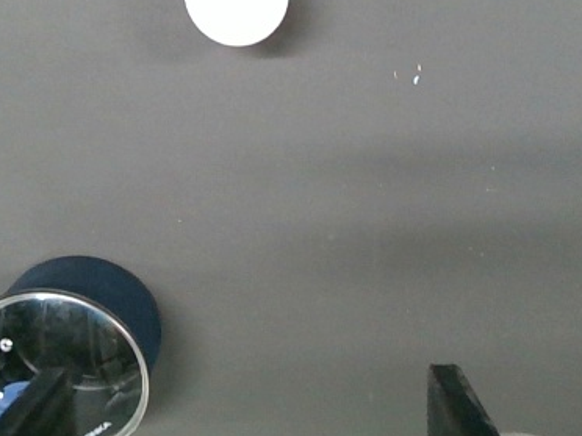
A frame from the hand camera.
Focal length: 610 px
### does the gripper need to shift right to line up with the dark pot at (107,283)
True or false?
false

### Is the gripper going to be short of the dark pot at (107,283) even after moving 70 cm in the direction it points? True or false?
false

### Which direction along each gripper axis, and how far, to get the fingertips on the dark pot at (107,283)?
left 15.9 cm; down 7.0 cm; forward 38.5 cm

